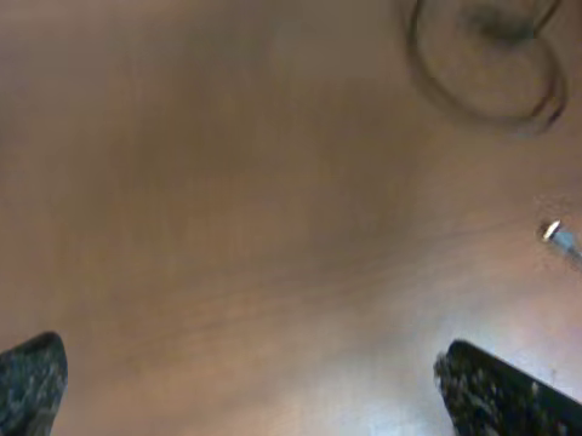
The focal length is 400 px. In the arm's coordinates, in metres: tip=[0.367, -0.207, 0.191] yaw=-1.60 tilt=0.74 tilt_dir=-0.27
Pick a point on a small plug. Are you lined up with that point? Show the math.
Small plug: at (553, 230)
Where the gripper would land if lowered vertically: (200, 332)
Gap right in the picture ≈ 0.336 m
Gap up in the picture ≈ 0.097 m
Picture right, in the arm's axes = (cos(yaw), sin(yaw)) = (cos(-1.60), sin(-1.60)) = (-0.029, -1.000)
Picture up, in the arm's axes = (-sin(yaw), cos(yaw)) = (1.000, -0.029)
Move = gap right × picture right + gap up × picture up = 0.336 × (-0.029, -1.000) + 0.097 × (1.000, -0.029) = (0.087, -0.339) m
Goal = tip + move = (0.367, -0.207) + (0.087, -0.339) = (0.454, -0.546) m
Distance to move = √(0.087² + (-0.339)²) = 0.350 m
Lined up (within 0.02 m)? 0.350 ≥ 0.02, so no
